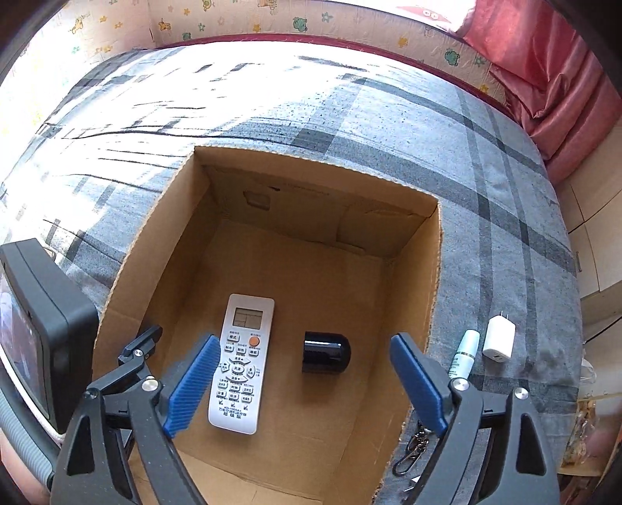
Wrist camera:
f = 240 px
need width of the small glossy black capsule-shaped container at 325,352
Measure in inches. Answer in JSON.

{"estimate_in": 1.6}

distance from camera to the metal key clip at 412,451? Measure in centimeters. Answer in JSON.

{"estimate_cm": 18.5}

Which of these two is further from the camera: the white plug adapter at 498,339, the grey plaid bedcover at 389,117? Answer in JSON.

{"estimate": "grey plaid bedcover"}

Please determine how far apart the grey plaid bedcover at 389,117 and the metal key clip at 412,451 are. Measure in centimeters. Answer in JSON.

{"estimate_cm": 54.4}

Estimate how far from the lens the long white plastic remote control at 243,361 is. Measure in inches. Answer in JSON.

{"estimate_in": 7.9}

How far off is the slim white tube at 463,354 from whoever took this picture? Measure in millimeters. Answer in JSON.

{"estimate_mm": 216}

